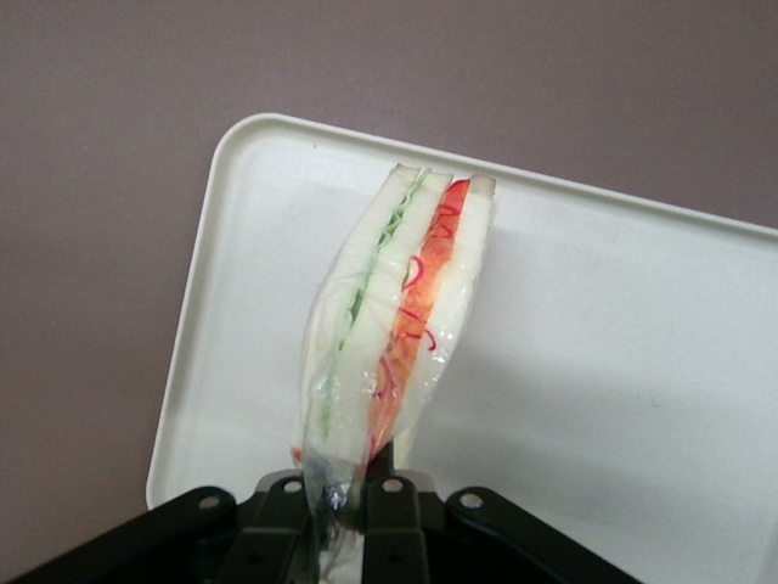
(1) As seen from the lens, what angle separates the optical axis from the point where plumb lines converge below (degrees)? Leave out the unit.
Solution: 7
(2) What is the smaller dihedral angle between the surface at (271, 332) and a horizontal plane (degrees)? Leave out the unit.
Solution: 0
